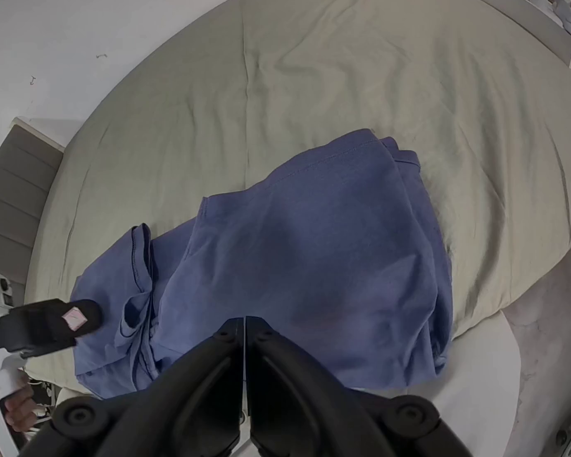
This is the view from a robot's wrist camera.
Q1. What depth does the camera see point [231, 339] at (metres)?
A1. Approx. 0.083 metres

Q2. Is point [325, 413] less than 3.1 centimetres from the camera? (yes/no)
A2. No

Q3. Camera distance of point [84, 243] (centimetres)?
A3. Approx. 33.5 centimetres

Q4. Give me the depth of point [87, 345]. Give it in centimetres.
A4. Approx. 16.7 centimetres

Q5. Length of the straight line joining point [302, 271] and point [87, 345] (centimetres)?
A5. Approx. 23.7 centimetres

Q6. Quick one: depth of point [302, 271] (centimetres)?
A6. Approx. 16.2 centimetres

